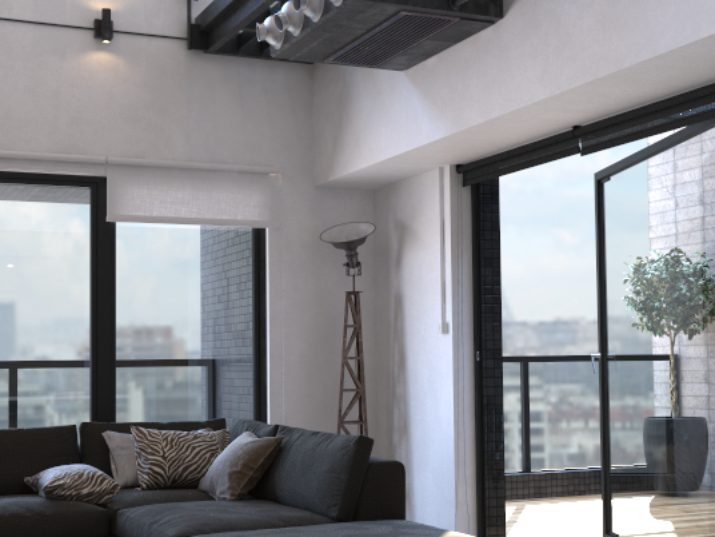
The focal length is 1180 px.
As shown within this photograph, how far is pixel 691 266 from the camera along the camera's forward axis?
5340mm

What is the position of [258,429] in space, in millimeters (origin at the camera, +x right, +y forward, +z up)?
(-491, 5832, -795)

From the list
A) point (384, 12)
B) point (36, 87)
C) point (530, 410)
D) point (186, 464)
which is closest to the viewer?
point (384, 12)

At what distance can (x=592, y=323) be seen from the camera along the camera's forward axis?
144ft

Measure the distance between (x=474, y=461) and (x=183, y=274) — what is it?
199 centimetres

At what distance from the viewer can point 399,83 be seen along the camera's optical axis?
6091 mm

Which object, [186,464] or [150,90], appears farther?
[150,90]

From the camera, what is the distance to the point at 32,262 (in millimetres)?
6533

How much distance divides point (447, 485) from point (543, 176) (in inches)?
1544

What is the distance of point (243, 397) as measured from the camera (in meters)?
6.96

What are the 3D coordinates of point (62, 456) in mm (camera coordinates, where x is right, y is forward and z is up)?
(-1480, 5926, -940)

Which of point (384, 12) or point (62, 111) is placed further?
point (62, 111)

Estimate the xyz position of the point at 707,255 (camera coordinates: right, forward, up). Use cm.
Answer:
(154, 517, 6)

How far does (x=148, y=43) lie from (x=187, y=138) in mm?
577

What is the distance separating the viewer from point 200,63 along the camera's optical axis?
6930 mm

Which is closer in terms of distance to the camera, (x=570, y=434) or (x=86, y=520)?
(x=86, y=520)

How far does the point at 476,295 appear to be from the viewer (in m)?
6.38

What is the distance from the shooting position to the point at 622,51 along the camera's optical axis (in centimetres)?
437

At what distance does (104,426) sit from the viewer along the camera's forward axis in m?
6.08

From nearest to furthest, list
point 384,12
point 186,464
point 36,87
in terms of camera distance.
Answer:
point 384,12 → point 186,464 → point 36,87

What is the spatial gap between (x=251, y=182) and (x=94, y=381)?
4.81 feet

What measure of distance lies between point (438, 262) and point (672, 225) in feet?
4.66

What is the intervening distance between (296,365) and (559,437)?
2862 mm
